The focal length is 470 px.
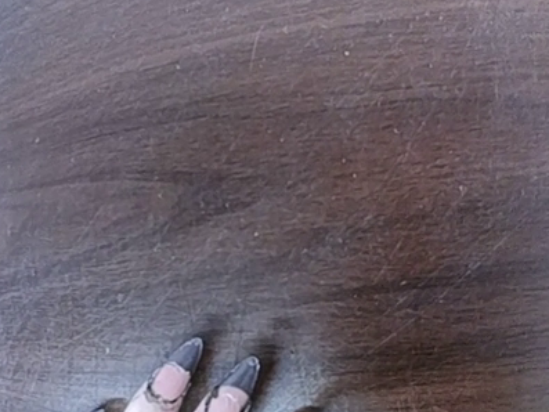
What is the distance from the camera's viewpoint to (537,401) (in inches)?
4.25

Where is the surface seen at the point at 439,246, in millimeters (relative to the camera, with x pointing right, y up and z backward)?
(44, -11, -120)

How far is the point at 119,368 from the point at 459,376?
10.9cm

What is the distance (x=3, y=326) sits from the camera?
0.547 feet

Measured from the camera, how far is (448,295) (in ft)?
0.387

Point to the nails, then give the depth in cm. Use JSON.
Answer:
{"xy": [227, 409], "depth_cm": 11.5}

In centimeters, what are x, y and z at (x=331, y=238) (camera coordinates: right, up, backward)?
(1.6, -0.9, -12.9)

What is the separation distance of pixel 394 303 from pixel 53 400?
0.133 m

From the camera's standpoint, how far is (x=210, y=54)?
143 millimetres

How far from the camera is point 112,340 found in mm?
149

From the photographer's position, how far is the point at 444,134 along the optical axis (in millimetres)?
121

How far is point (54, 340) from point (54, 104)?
3.51 inches

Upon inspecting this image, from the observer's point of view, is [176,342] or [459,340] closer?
[459,340]

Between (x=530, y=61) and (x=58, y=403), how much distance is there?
0.198 metres

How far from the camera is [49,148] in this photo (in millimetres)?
162

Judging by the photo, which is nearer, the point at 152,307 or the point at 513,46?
the point at 513,46

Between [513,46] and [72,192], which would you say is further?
[72,192]

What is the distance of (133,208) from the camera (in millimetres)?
149
